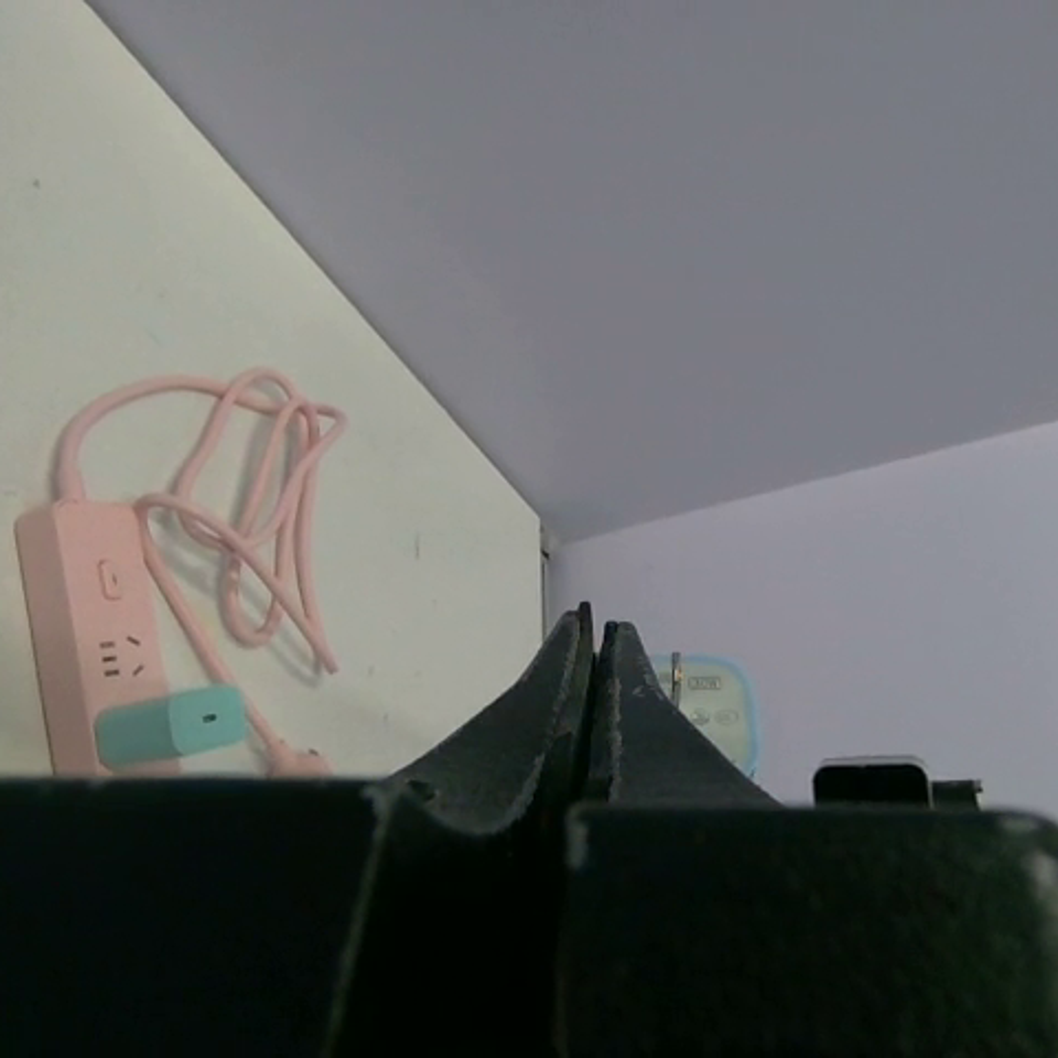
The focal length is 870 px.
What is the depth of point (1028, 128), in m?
0.603
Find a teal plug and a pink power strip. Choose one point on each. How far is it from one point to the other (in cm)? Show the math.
Teal plug: pixel (192, 721), depth ≈ 36.9 cm
Pink power strip: pixel (80, 545), depth ≈ 38.4 cm
Difference across the image ≈ 9.6 cm
Depth difference = 38.4 − 36.9 = 1.5 cm
Distance = √(difference across the image² + depth difference²) = √(9.6² + 1.5²) = 9.7 cm
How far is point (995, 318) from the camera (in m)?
0.773
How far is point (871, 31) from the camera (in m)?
0.534
